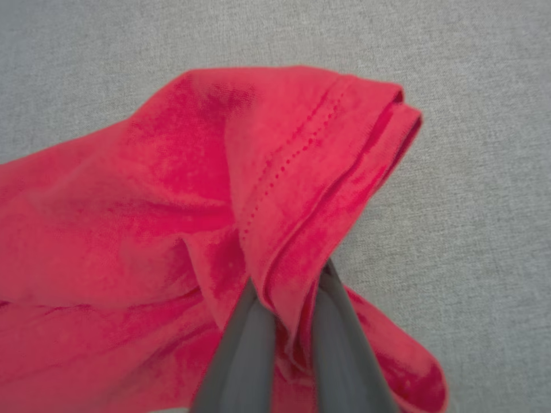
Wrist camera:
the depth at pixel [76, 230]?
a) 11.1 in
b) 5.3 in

b)

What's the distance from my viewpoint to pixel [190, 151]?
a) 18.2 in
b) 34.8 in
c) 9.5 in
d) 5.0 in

d)

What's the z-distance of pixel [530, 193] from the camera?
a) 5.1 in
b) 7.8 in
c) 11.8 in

a)

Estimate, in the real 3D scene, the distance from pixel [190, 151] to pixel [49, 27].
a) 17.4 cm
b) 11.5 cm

a)

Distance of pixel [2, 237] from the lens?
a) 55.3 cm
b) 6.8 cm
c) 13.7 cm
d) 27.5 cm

c)

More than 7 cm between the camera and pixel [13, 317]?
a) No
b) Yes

b)

